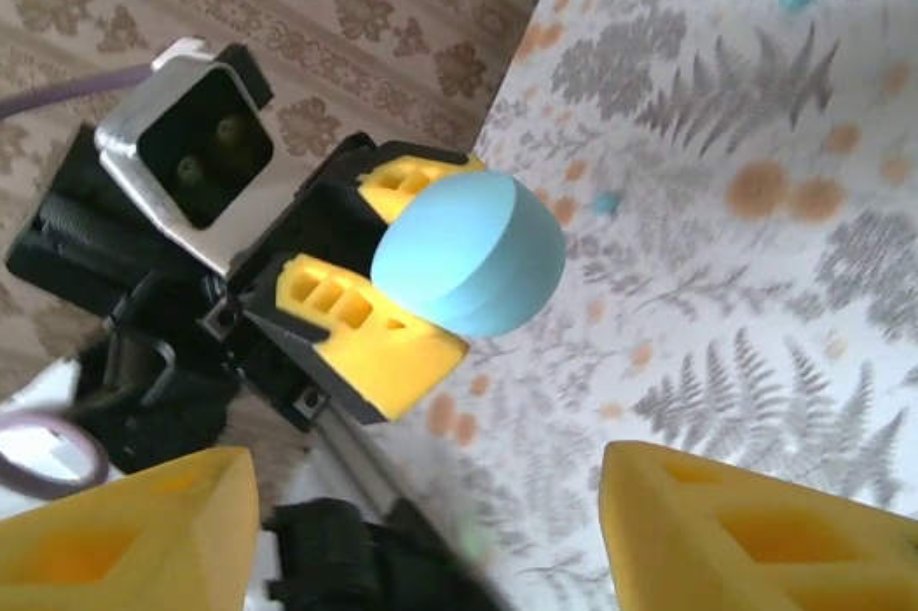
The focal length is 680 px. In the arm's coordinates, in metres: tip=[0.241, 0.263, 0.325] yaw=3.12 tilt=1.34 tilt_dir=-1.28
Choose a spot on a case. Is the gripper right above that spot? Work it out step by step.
Case: at (468, 255)
Where the gripper would land: right of the image
Offset right in the image ≈ -0.017 m
Offset up in the image ≈ 0.064 m
Image right, in the arm's axes = (cos(yaw), sin(yaw)) = (cos(3.12), sin(3.12)) = (-1.000, 0.022)
Image up, in the arm's axes = (-sin(yaw), cos(yaw)) = (-0.022, -1.000)
Move = offset right * image right + offset up * image up = -0.017 * (-1.000, 0.022) + 0.064 * (-0.022, -1.000) = (0.016, -0.064) m
Goal = tip + move = (0.241, 0.263) + (0.016, -0.064) = (0.257, 0.199) m
Distance to move = sqrt(0.016^2 + (-0.064)^2) = 0.066 m
Lined up (within 0.02 m)? 0.066 >= 0.02, so no
